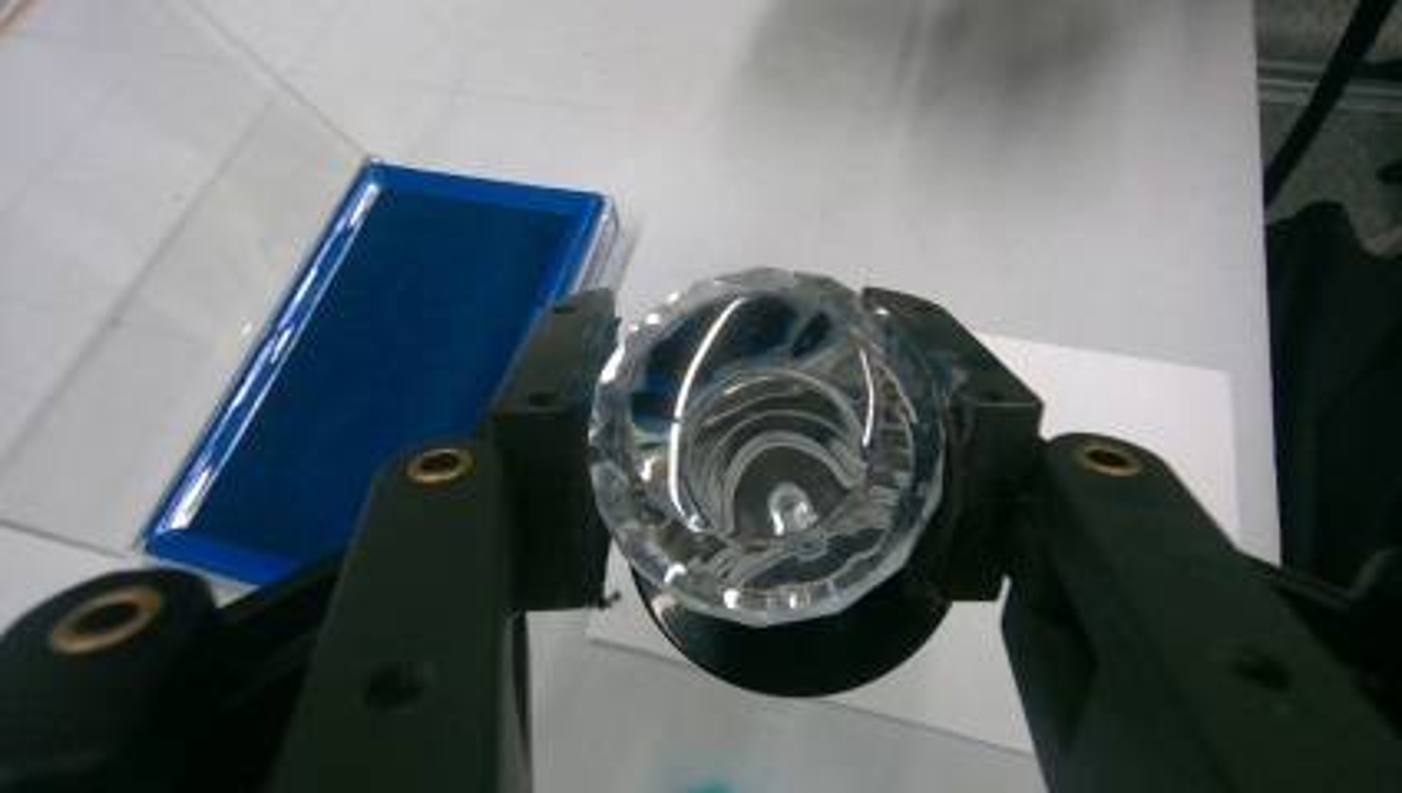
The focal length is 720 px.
Operator: To grasp the round crystal knob at (765,431), what opening width is needed? In centimetres, please. Number only.
Robot: 4.1
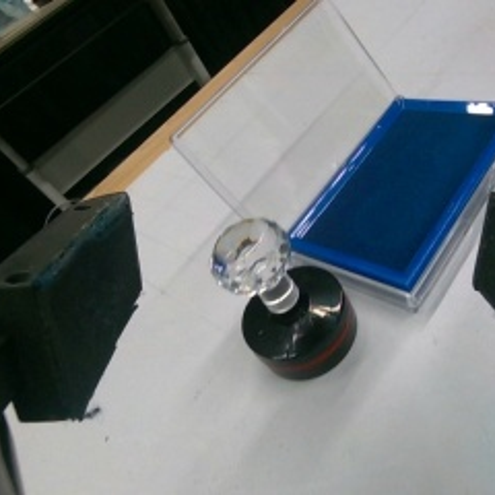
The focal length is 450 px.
Operator: To grasp the faceted crystal knob at (252,246), what opening width is needed? In centimetres, please. Number only.
Robot: 3.2
